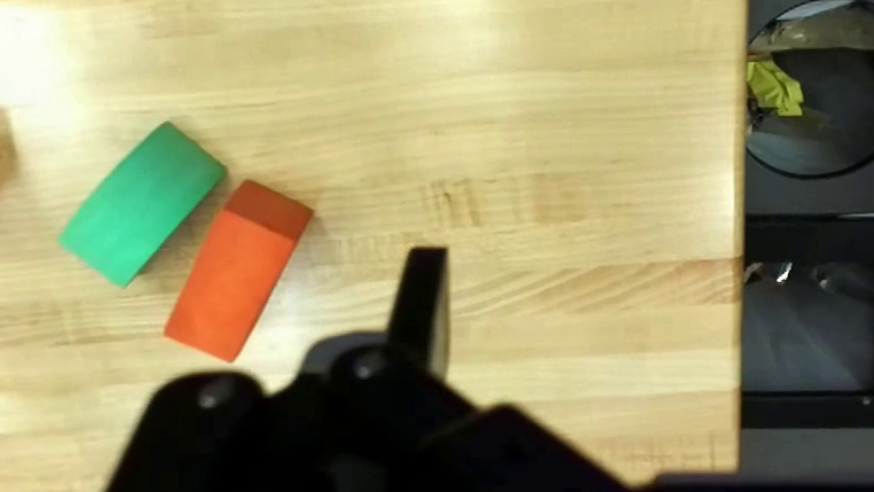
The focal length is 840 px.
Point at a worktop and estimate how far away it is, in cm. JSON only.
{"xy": [526, 72], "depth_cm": 38.3}
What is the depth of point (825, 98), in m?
0.973
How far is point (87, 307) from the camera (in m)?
0.428
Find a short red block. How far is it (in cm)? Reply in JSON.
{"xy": [239, 267], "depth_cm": 37.8}
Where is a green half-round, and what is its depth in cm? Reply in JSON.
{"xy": [142, 205], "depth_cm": 37.0}
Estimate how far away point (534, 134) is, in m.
0.393
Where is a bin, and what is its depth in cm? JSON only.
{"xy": [823, 413], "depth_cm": 102.7}
